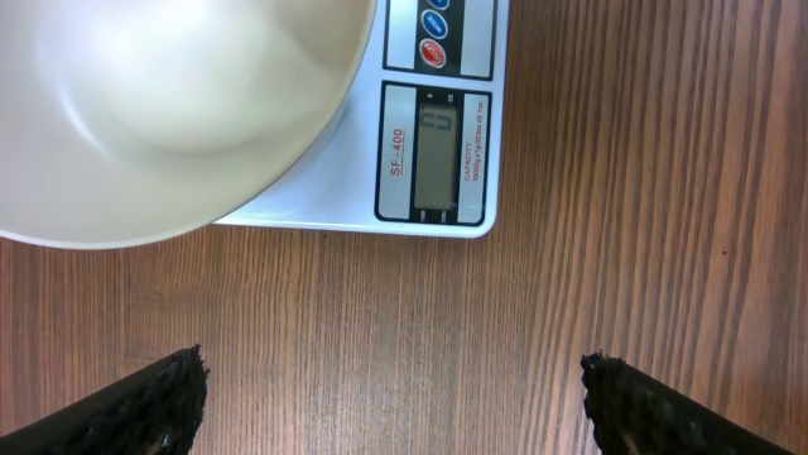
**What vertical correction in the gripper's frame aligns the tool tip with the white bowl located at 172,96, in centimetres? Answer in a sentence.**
In gripper coordinates, the vertical correction needed to align with the white bowl located at 172,96 is 5 centimetres up.

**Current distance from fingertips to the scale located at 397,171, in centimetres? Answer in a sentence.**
The scale located at 397,171 sits 12 centimetres from the gripper's fingertips.

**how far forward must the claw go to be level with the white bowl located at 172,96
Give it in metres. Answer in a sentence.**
Along the tool axis, the white bowl located at 172,96 sits beyond the tool tip by 0.11 metres.

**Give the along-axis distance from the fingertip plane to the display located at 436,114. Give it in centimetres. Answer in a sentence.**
Projected onto the approach axis, the distance from the fingertips to the display located at 436,114 comes to 14 centimetres.

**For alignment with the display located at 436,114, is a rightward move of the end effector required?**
Yes.

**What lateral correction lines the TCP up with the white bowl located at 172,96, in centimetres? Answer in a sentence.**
Seen from the wrist camera, the white bowl located at 172,96 is offset from the fingertips by 10 centimetres left.

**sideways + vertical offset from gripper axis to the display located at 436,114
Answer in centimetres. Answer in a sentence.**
Aligning the claw with the display located at 436,114 in the tool frame takes 2 centimetres right and 3 centimetres up.

